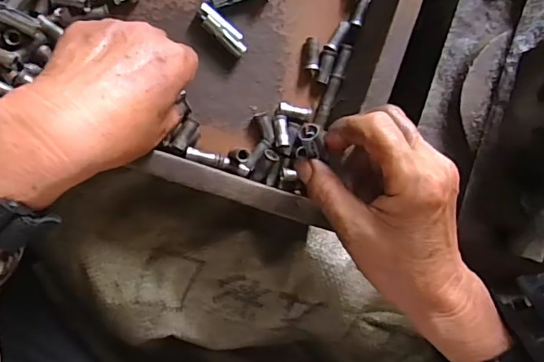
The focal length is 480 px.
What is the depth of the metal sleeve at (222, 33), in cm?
35.6
